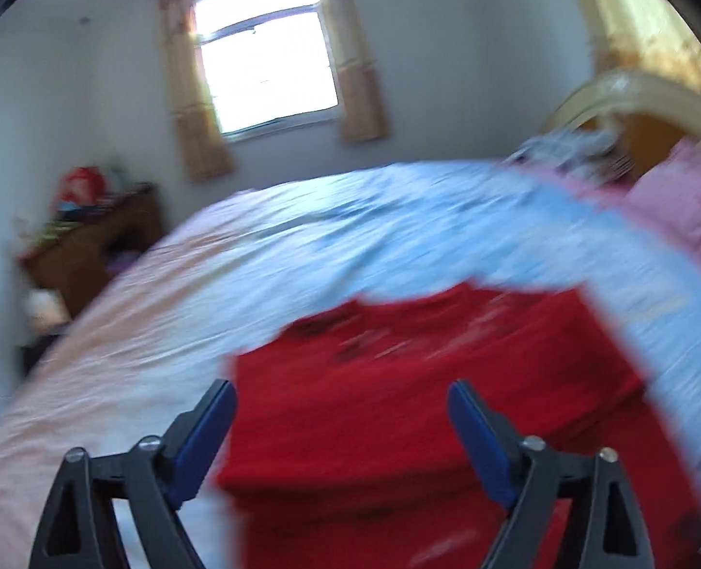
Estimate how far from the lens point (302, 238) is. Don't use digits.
sixty centimetres
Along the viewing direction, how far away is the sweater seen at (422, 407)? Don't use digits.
twenty-one centimetres
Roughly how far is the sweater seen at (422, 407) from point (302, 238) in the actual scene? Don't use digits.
forty-six centimetres
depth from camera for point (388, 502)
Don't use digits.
fifteen centimetres
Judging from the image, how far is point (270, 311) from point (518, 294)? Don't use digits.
thirty-two centimetres
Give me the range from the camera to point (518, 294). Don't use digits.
thirty-two centimetres
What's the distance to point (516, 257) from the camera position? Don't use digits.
forty centimetres
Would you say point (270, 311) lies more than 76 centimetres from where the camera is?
no
